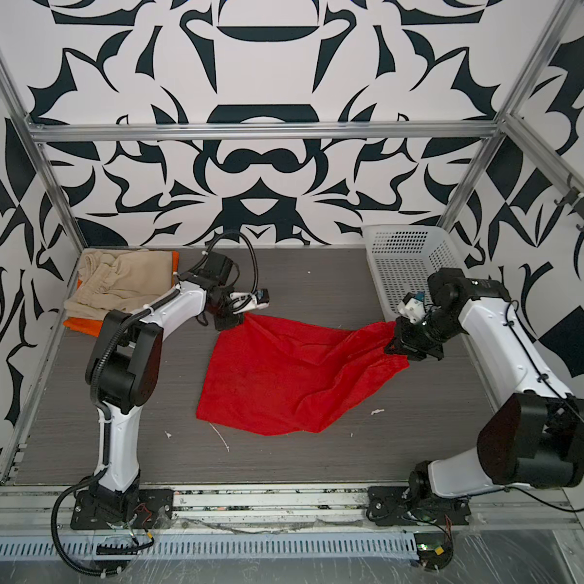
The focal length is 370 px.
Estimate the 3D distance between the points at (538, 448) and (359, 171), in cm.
83.0
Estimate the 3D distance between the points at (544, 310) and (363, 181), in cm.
56.6
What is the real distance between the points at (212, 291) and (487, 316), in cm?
47.0
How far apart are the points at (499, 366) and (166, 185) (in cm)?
93.0
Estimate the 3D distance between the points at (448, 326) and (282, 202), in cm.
64.5
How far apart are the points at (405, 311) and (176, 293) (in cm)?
49.5
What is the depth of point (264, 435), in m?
0.857
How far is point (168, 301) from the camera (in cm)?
63.2
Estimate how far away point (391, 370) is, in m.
0.775
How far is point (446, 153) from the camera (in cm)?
103.4
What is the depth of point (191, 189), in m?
1.120
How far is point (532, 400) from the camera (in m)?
0.448
